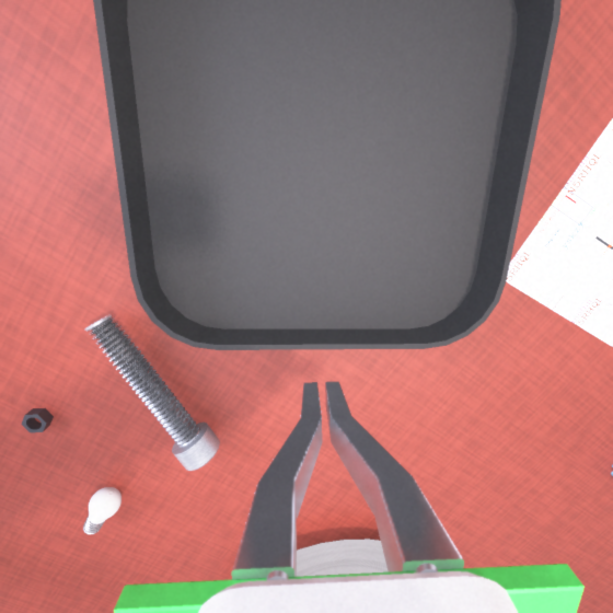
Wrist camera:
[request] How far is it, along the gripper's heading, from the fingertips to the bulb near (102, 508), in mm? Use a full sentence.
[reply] The forward distance from the fingertips along the gripper's axis to the bulb near (102, 508) is 56 millimeters.
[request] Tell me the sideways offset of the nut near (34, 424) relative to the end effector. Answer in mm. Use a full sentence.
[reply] The left/right displacement of the nut near (34, 424) relative to the tool tip is 218 millimeters left.
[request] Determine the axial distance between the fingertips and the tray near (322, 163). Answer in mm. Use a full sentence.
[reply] The along-axis distance from the fingertips to the tray near (322, 163) works out to 80 millimeters.
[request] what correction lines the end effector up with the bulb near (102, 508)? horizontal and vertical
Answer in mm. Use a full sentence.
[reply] Along its own axes, the gripper should go toward the bulb near (102, 508) by 169 millimeters left and 135 millimeters down.
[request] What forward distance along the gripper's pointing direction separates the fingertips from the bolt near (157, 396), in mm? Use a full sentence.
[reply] Along the tool axis, the bolt near (157, 396) sits beyond the tool tip by 57 millimeters.
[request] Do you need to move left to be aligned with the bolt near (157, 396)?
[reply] Yes.
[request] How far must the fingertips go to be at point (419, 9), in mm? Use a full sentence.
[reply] The gap from the gripper tips to point (419, 9) is around 230 millimeters.
